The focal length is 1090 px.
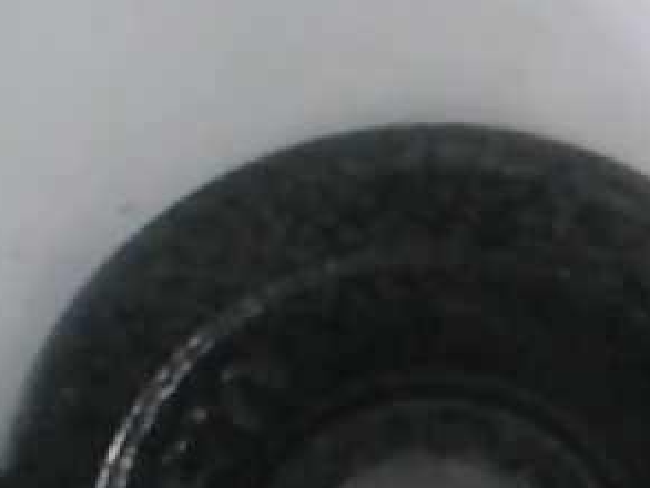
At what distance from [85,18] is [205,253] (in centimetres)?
2.9

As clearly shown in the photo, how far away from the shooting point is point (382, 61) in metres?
0.111

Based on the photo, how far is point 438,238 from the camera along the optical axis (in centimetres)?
9.8

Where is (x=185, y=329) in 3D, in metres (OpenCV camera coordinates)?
(-0.013, 0.008, 0.102)

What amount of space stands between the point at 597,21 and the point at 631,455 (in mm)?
43

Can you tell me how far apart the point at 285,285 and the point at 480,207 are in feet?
0.063

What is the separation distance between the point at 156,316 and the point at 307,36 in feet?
0.104

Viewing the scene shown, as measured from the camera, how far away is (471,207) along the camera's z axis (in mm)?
98

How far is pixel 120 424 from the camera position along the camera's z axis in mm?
104

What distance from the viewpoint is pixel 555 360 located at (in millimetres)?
99

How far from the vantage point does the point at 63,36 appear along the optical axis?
0.372 ft

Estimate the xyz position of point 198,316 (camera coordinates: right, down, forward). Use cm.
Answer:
(-1.1, 0.7, 10.2)

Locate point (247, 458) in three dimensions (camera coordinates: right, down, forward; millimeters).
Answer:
(-7, 20, 104)

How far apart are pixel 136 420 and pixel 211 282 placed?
0.015 meters

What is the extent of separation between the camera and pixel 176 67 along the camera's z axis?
113 millimetres

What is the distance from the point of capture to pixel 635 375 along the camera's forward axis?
98 mm

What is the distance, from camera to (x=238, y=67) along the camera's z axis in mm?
112
